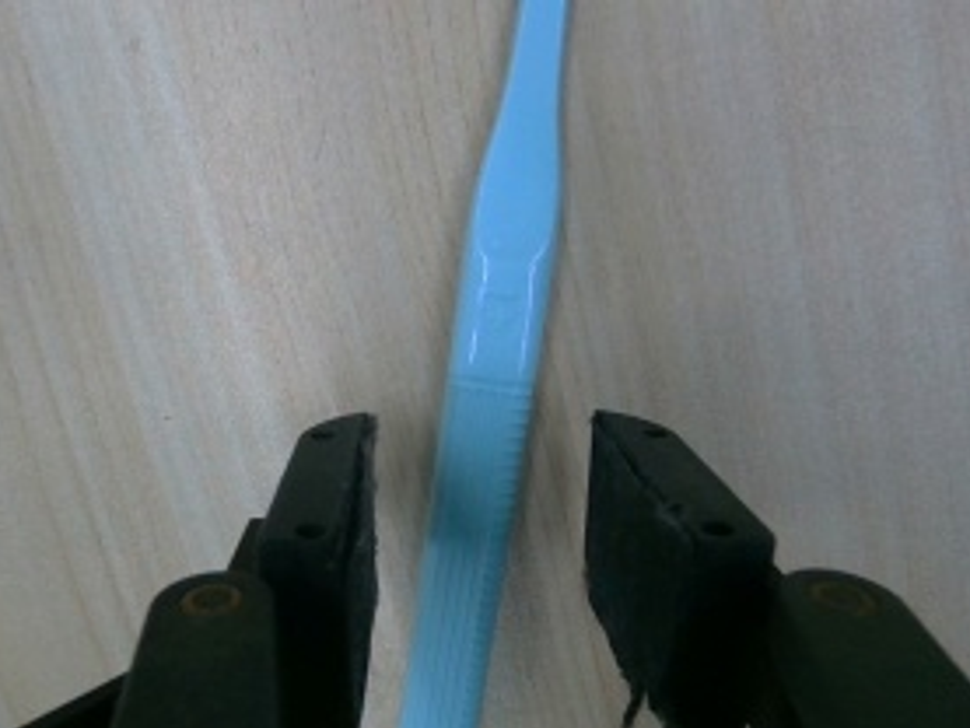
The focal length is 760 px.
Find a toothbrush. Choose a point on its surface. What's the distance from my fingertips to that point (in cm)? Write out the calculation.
Where the fingertips would meet: at (488, 471), depth ≈ 11.4 cm
Toothbrush: at (513, 218), depth ≈ 10.6 cm
Forward = object depth - fingertip depth = 10.6 - 11.4 = -0.8 cm
Right of the fingertips ≈ 0.3 cm
Down from the fingertips ≈ -3.6 cm
Total distance = sqrt(forward^2 + right^2 + down^2) = sqrt((-0.8)^2 + 0.3^2 + (-3.6)^2) = 3.7 cm
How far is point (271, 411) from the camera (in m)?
0.119
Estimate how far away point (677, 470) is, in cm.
8.1
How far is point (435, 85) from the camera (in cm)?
10.8
